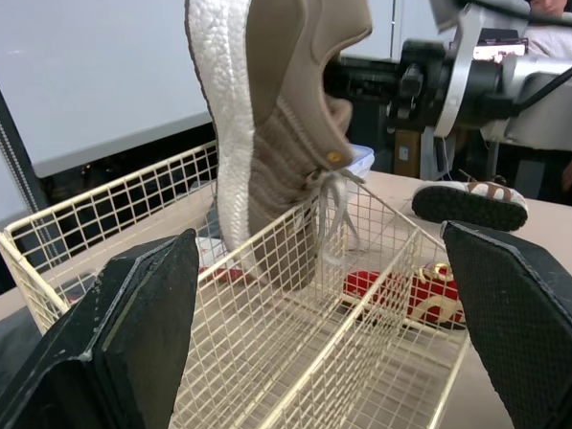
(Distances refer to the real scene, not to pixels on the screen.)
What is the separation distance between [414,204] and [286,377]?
13.69 inches

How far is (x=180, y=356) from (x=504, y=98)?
0.851 feet

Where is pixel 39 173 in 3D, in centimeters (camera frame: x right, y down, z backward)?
(-46.5, -7.7, -69.7)

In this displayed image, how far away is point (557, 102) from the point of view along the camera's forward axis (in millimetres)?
243

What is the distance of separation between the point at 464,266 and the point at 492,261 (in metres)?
0.014

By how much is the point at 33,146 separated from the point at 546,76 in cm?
77.1

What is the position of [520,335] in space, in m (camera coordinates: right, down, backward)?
(0.043, 0.022, -0.069)

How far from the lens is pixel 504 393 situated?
0.244ft

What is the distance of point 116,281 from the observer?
0.222ft

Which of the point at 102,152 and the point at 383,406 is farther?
the point at 102,152

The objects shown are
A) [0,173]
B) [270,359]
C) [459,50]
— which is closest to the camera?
[459,50]

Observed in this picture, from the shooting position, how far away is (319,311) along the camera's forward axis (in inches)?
16.41

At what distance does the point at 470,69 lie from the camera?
245mm

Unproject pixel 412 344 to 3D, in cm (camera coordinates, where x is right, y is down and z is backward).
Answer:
(12.3, 12.6, -36.4)

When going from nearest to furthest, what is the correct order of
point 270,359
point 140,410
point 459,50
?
point 140,410 → point 459,50 → point 270,359

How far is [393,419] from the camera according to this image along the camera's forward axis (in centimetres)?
30.4

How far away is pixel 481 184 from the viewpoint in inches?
21.44

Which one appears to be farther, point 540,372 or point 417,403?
point 417,403

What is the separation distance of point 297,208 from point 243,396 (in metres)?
0.179

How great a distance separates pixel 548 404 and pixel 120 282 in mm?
77

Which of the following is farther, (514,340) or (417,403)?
(417,403)

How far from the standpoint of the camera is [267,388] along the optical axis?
1.110 ft

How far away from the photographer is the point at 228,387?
13.39 inches
